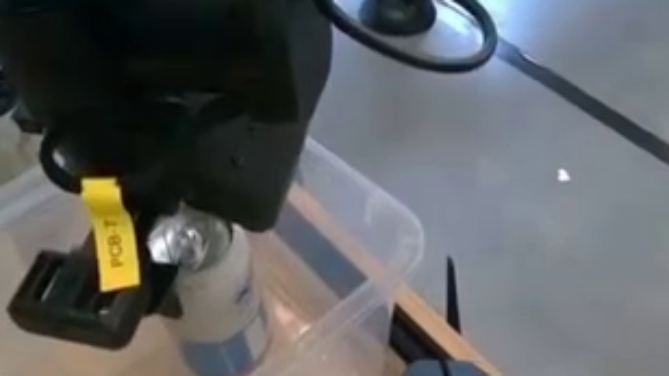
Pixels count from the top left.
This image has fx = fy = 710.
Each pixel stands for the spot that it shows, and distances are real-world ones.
The distance of pixel 518,120 from pixel 522,14 is about 0.54 meters.
Looking at pixel 611,253 and pixel 522,14, what sits nearer the lens is pixel 611,253.
The range from the camera to pixel 518,120 is 1.96 meters.
Relative to the camera, pixel 40,266 sits at a depth of 0.33 meters.
